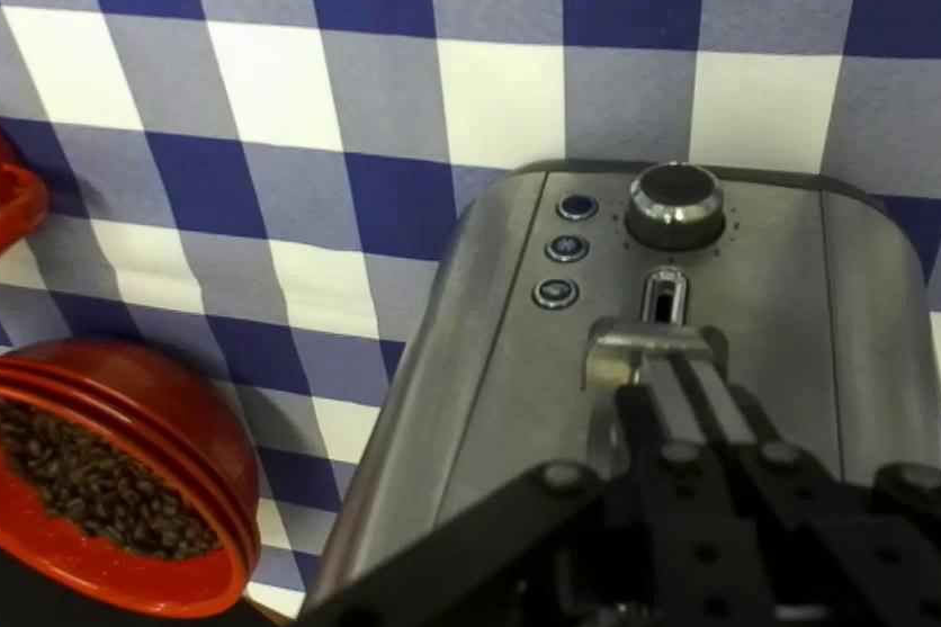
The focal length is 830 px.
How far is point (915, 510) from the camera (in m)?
0.117
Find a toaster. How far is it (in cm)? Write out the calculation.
Pixel: (741, 269)
Edge pixels: (390, 390), (923, 281)
Size in the image = √((923 − 390)² + (390 − 281)²) = 544 px
Physical size ≈ 14.6 cm
Depth = focal length × physical size ÷ size in the image = 830 × 14.6 ÷ 544 = 22.3 cm
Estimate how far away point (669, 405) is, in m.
0.149
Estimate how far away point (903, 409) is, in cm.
18.4
